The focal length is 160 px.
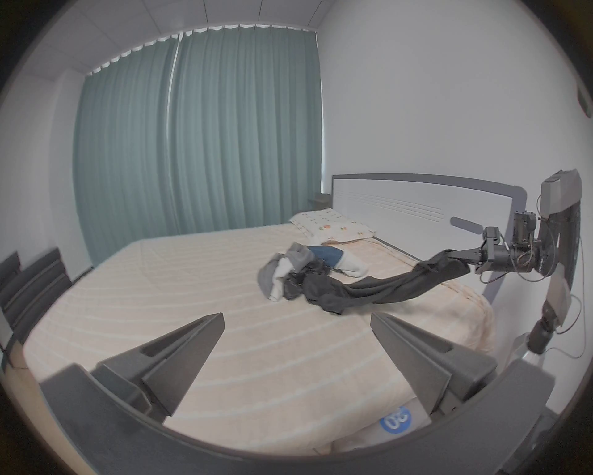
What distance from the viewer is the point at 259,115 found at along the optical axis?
143.4 centimetres

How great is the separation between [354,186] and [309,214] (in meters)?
0.47

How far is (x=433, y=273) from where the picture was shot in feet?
1.07

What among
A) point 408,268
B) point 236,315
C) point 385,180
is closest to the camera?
point 236,315

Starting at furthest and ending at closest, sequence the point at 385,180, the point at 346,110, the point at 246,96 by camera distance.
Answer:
1. the point at 246,96
2. the point at 346,110
3. the point at 385,180

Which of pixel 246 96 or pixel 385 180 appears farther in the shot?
pixel 246 96

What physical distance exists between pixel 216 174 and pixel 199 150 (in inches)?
12.69

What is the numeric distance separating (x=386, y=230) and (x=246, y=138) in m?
1.57

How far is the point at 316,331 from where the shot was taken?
16.64 inches

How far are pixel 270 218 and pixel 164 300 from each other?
1.43m

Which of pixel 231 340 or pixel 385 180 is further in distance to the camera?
pixel 385 180

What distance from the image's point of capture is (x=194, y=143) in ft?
4.43

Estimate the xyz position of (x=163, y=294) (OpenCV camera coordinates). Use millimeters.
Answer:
(-559, 240, 538)

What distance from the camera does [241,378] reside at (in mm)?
284

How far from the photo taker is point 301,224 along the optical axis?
4.334ft

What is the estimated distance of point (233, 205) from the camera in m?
1.67

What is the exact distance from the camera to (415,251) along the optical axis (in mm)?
733

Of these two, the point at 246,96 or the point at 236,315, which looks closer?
the point at 236,315

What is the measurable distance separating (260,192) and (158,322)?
4.960 ft

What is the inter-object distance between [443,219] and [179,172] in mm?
2148

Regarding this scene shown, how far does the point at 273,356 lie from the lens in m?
0.35

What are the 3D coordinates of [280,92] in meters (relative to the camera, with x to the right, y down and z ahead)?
(-0.167, -1.603, 1.389)

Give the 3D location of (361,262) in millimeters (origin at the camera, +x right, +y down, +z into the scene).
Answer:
(292, 110, 674)
